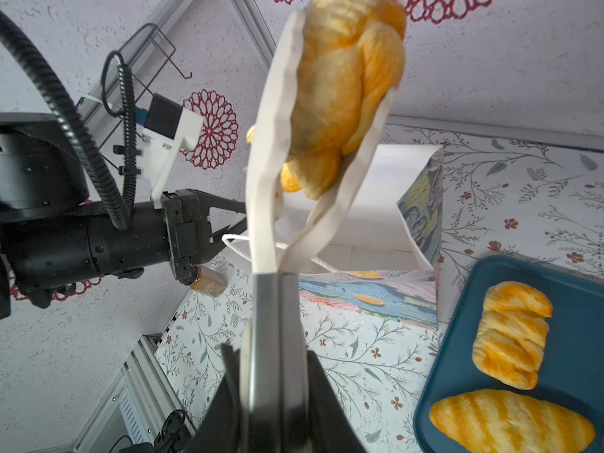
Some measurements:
distance from camera to pixel [87, 385]: 556 mm
pixel [71, 25] depth from viewpoint: 350 mm
pixel [562, 333] camera distance: 342 mm
nearer to lens (pixel [63, 62] / pixel [410, 148]): Pixel [410, 148]
distance pixel [415, 331] to pixel [87, 385]: 725 mm
pixel [544, 210] depth: 403 mm
